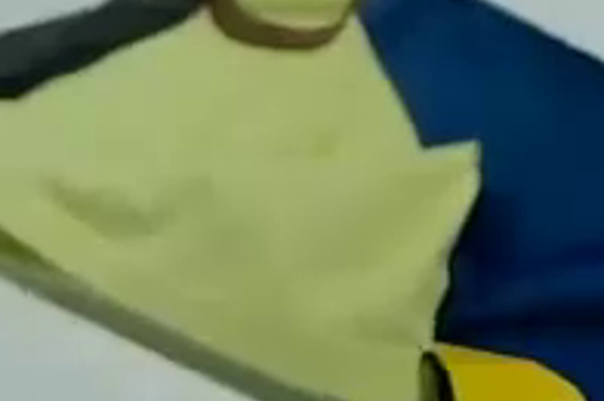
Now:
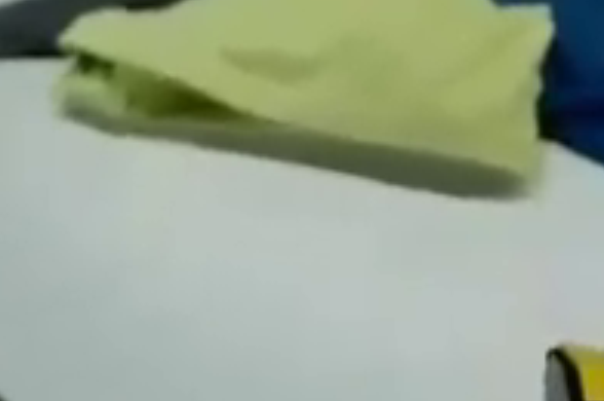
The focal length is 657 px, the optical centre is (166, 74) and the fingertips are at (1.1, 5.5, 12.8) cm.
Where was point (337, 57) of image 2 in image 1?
[192, 202]
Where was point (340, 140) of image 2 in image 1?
[181, 331]
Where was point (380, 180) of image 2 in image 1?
[238, 389]
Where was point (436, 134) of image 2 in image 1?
[298, 346]
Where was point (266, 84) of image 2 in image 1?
[96, 237]
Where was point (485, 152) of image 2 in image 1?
[356, 384]
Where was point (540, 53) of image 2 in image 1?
[455, 228]
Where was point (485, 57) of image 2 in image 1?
[382, 220]
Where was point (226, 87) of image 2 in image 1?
[47, 237]
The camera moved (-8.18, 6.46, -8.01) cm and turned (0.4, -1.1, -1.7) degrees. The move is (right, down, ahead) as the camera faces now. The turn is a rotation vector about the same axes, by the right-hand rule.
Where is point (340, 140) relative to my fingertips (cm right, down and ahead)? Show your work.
Match in image 1: (181, 331)
Lens distortion: large, but it mostly cancels out here
Corrected for the turn = (181, 331) rotated by (-0.4, 1.1, 1.7) degrees = (186, 337)
Disparity in y = 337 - 140 = 197 px
Pixels from centre = 337 - 74 = 263 px
Depth = (focal length · move down - pixels from centre · move ahead) / disparity = (657 · 6.46 - 263 · (-8.01)) / 197 = (4244.22 - (-2106.63)) / 197 = 6350.85 / 197 = 32.2 cm
Right of the camera ≈ 8.8 cm
Down from the camera ≈ 3.3 cm
Offset = (right, down, depth) - fingertips = (8.8, 3.3, 32.2) - (1.1, 5.5, 12.8) = (7.7, -2.2, 19.4) cm
Would closing now pinch that exact spot? no
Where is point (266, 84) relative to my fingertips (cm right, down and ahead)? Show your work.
Match in image 1: (96, 237)
Lens distortion: small
Corrected for the turn = (96, 237) rotated by (-0.4, 1.1, 1.7) degrees = (104, 240)
Disparity in x = 104 - 266 = -162 px
Pixels from centre = 104 - 166 = -62 px
Depth = (focal length · move right - pixels from centre · move ahead) / disparity = (657 · (-8.18) - (-62) · (-8.01)) / (-162) = (-5374.26 - 496.62) / (-162) = -5870.88 / (-162) = 36.2 cm
Right of the camera = (x - centre x) · depth / focal length = (266 - 166) · 36.2 / 657 = 5.5 cm
Down from the camera = (y - centre y) · depth / focal length = (84 - 74) · 36.2 / 657 = 0.6 cm
Offset = (right, down, depth) - fingertips = (5.5, 0.6, 36.2) - (1.1, 5.5, 12.8) = (4.4, -4.9, 23.4) cm
Would closing now pinch that exact spot? no
